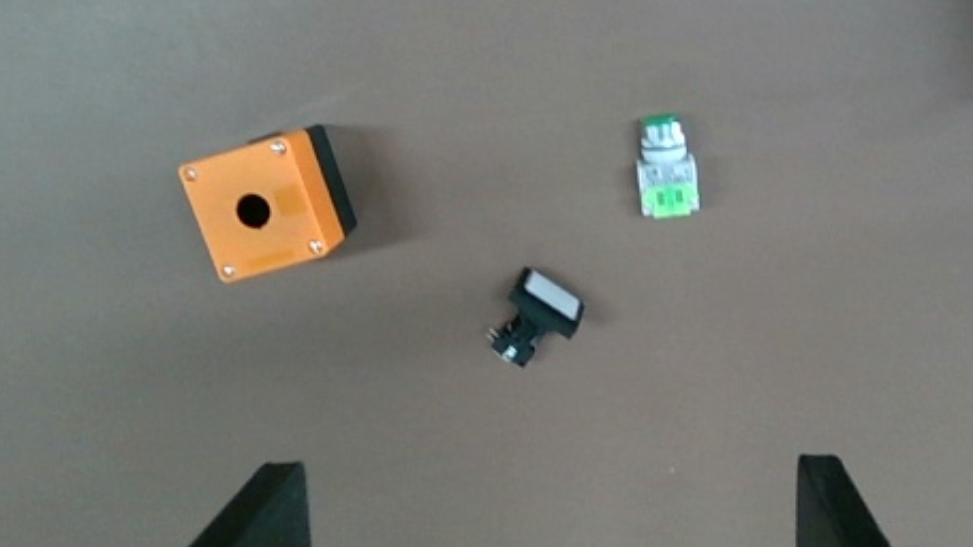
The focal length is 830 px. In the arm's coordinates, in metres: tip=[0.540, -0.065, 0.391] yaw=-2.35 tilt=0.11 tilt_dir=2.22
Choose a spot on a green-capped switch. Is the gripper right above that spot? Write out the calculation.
Green-capped switch: pixel (668, 172)
Going straight down, the gripper lands at: (603, 139)
Gap right in the picture ~ 0.042 m
Gap up in the picture ~ -0.018 m
Picture right, in the arm's axes = (cos(yaw), sin(yaw)) = (cos(-2.35), sin(-2.35)) = (-0.703, -0.711)
Picture up, in the arm's axes = (-sin(yaw), cos(yaw)) = (0.711, -0.703)
Move = gap right * picture right + gap up * picture up = 0.042 * (-0.703, -0.711) + (-0.018) * (0.711, -0.703) = (-0.042, -0.017) m
New position = tip + move = (0.540, -0.065) + (-0.042, -0.017) = (0.498, -0.082) m
Length of the move = sqrt((-0.042)**2 + (-0.017)**2) = 0.045 m
Lined up (within 0.02 m)? 0.045 >= 0.02, so no
